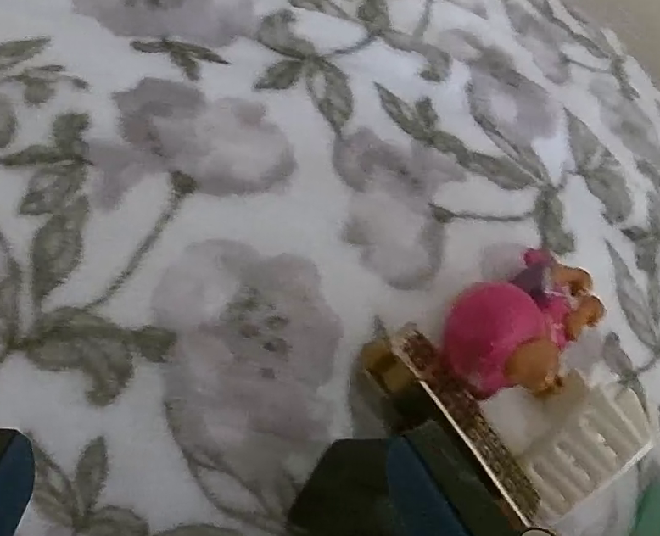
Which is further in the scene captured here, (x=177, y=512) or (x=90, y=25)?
(x=90, y=25)

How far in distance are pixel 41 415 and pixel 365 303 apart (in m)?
0.113

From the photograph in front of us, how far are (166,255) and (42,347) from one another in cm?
4.9

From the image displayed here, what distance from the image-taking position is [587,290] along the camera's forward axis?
7.96 inches

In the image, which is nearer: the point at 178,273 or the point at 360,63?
the point at 178,273

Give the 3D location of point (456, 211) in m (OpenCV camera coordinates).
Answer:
(0.054, -0.023, 0.213)

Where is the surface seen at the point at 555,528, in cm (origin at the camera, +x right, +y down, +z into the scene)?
(10.2, 10.5, 18.8)

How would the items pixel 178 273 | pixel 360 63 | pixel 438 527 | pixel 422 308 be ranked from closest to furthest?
pixel 438 527
pixel 178 273
pixel 422 308
pixel 360 63

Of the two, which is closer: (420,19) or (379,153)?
(379,153)

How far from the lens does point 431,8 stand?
10.06 inches

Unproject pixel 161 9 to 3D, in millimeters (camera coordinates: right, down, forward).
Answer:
(-63, -107, 187)

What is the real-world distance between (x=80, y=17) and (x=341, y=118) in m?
0.114

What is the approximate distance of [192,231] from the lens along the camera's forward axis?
168 mm

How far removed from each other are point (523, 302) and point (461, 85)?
11.6 centimetres

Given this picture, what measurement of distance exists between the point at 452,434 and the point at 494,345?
0.031 m

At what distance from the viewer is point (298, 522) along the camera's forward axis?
149 millimetres

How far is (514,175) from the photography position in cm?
23.5

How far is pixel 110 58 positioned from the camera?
0.578 feet

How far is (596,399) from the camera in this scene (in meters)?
0.153

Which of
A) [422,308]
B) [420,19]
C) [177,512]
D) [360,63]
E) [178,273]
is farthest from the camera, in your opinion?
[420,19]

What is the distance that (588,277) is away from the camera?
20.6 cm

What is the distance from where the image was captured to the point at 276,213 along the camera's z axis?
18.1cm

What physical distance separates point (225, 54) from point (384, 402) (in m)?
0.145
